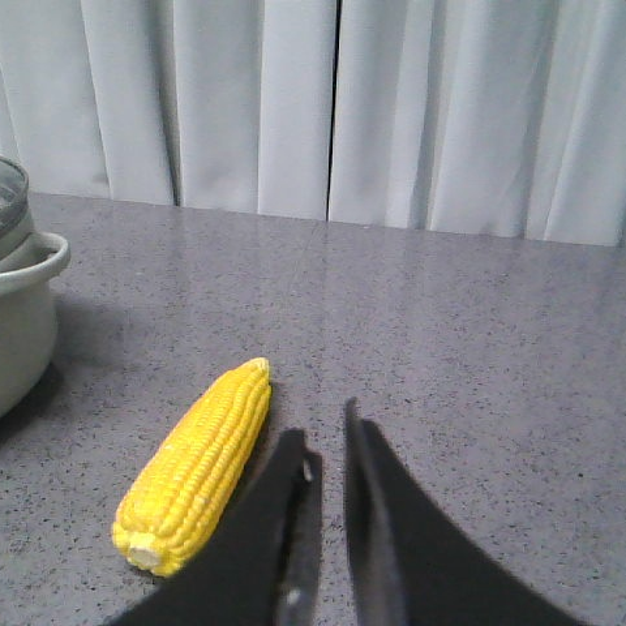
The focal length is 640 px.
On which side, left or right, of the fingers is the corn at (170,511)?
For the corn at (170,511), it's left.
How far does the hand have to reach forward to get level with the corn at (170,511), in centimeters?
Looks like 17.0cm.
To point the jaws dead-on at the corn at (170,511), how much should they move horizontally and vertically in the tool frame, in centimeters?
You'd move 7.9cm left and 14.5cm down.
